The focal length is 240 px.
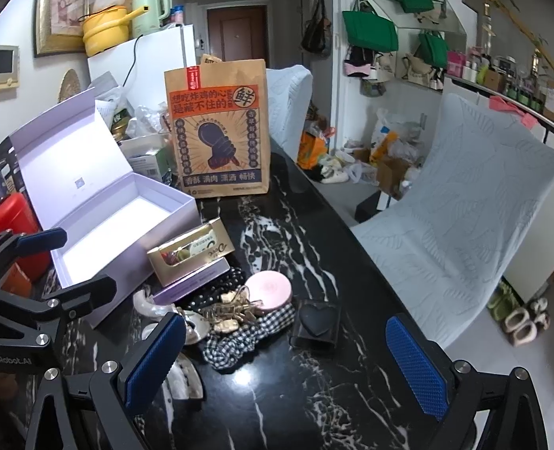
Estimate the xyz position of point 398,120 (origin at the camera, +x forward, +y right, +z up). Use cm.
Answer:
(182.4, 105.4, 94.4)

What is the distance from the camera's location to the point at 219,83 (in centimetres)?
30.9

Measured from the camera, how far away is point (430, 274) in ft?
1.90

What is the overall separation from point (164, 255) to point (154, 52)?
103.2 centimetres

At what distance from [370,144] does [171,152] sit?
2.04 m

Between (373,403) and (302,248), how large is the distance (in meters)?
0.21

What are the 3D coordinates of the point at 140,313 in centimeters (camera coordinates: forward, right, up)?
(20.9, -14.0, -8.7)

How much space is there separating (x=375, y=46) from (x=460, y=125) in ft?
4.40

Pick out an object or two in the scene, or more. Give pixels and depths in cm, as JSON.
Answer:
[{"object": "black heart case", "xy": [317, 326], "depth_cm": 19.8}]

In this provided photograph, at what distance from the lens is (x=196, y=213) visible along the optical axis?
1.109 feet

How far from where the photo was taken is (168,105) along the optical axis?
1.044 ft

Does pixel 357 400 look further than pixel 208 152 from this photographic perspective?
No

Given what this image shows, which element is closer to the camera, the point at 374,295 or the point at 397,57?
the point at 374,295

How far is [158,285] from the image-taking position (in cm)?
28.3

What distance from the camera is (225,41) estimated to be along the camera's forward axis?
2.90 meters

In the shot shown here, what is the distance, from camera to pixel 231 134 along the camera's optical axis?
36.2 centimetres

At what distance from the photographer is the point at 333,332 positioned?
0.641 ft

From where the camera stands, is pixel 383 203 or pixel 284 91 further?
pixel 383 203
